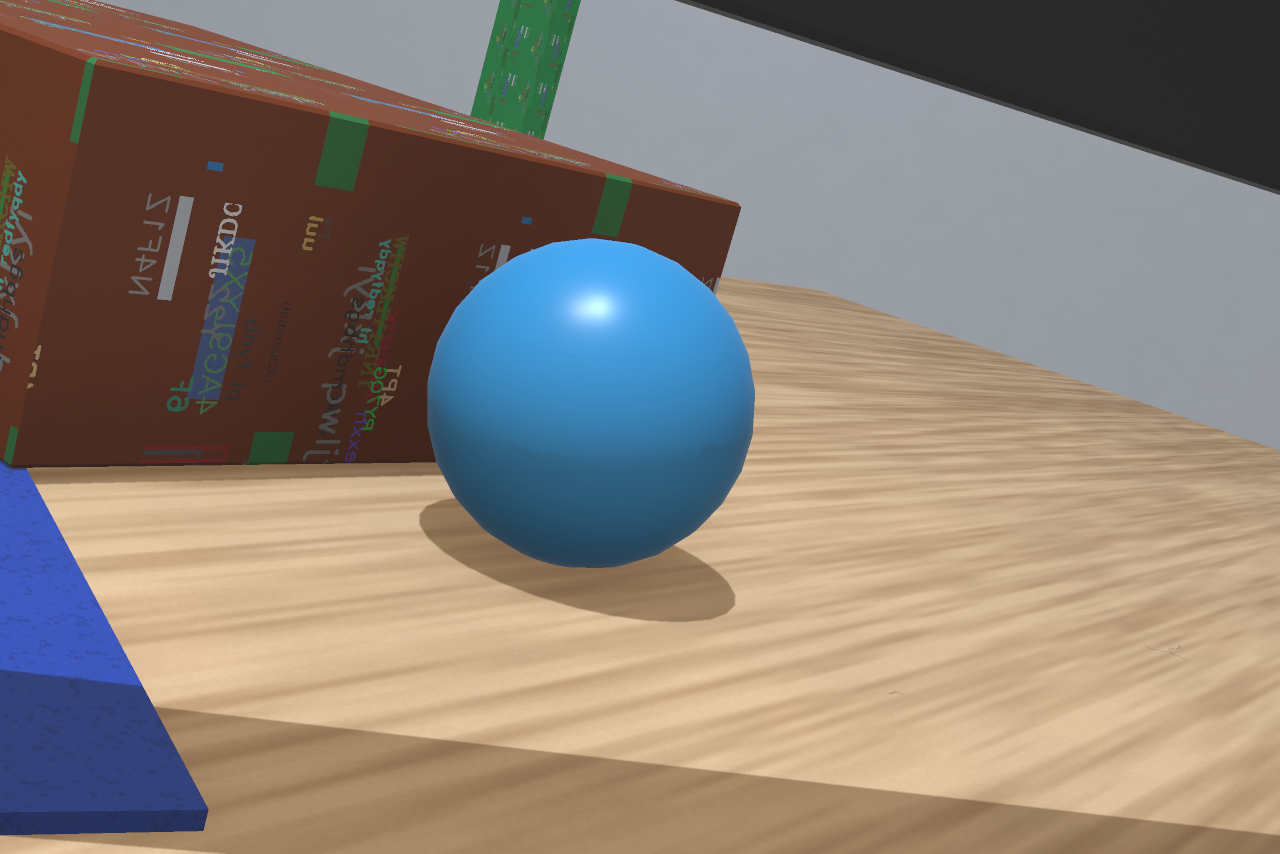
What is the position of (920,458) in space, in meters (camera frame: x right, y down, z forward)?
(0.087, 0.010, 0.482)

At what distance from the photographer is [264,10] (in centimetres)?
321.2

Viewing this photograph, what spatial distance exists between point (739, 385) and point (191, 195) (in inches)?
3.62

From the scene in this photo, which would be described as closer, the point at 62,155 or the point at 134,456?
the point at 62,155

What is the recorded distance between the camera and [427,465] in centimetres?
31.1

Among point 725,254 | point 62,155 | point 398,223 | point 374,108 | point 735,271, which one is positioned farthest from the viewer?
point 735,271

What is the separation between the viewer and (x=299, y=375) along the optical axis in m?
0.27

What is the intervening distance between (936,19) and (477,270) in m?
0.16

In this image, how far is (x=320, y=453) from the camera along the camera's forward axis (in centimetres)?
28.0

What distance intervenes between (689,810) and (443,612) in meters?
0.06

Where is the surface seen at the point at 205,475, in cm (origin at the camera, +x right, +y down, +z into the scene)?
(-7.4, 0.8, 26.4)

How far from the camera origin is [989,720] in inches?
10.07

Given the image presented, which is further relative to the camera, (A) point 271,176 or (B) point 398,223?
(B) point 398,223

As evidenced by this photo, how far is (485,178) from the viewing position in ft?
0.94

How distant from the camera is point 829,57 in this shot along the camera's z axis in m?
3.14

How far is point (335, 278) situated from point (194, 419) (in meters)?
0.03

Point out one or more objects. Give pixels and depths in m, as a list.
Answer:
- box (259, 243): 0.253 m

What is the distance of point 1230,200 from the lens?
123.29 inches
